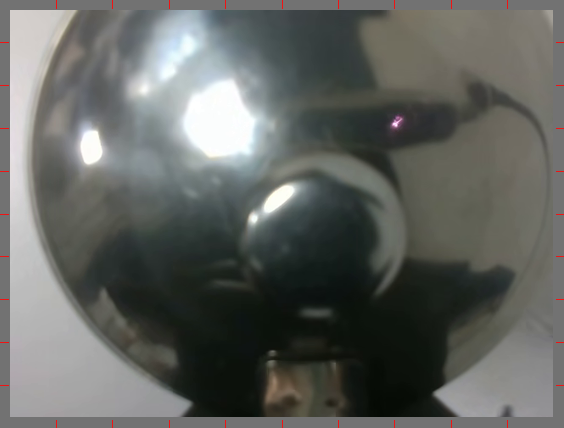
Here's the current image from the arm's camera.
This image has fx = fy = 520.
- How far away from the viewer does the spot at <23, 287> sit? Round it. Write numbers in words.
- Nine inches
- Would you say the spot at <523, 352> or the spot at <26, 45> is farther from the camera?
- The spot at <523, 352>
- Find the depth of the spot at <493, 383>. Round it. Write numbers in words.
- Ten inches
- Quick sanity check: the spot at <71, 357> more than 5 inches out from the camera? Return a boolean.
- True
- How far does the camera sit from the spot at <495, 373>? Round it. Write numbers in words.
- Ten inches
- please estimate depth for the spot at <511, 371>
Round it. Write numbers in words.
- Ten inches
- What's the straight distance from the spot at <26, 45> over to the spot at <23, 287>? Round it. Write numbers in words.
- Four inches
